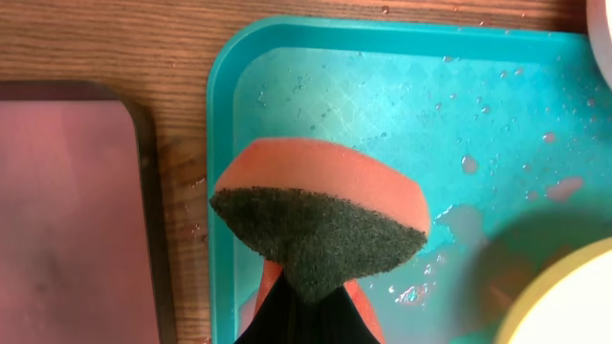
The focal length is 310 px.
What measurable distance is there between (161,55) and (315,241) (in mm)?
180

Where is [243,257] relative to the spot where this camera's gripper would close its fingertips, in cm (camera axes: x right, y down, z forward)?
(-4.5, 2.7, 12.7)

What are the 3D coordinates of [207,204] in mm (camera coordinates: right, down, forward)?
(-67, 21, 207)

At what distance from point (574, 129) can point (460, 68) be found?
100mm

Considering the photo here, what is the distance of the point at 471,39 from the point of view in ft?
0.640

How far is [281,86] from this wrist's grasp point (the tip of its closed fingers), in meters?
0.140

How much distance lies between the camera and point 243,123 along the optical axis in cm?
20.5

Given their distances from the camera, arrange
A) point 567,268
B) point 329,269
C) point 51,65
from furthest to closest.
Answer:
point 567,268 → point 51,65 → point 329,269

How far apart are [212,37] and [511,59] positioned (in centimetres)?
19.8

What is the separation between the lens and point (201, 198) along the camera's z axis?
213mm

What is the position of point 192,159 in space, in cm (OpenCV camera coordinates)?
(-7.7, -0.9, 20.8)

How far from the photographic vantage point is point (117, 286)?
0.219m

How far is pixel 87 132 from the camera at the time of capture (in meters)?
0.197

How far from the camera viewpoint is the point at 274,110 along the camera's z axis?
8.05 inches

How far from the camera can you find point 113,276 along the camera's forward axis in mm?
217

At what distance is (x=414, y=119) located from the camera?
0.697ft

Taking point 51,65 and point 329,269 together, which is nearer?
point 329,269

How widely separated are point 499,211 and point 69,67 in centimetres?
31.0

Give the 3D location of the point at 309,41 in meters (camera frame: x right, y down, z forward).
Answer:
(0.001, -0.082, 0.193)

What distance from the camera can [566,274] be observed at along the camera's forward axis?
9.20 inches

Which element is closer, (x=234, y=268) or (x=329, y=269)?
(x=329, y=269)

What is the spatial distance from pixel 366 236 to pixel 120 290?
22.1cm

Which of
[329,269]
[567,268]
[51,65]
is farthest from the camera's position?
[567,268]

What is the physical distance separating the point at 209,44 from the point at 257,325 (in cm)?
18.2

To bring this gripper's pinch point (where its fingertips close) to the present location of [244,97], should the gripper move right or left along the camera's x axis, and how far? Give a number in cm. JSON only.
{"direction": "left", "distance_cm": 4.0}

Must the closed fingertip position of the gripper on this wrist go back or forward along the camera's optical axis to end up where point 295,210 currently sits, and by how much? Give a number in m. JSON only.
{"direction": "back", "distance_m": 0.028}
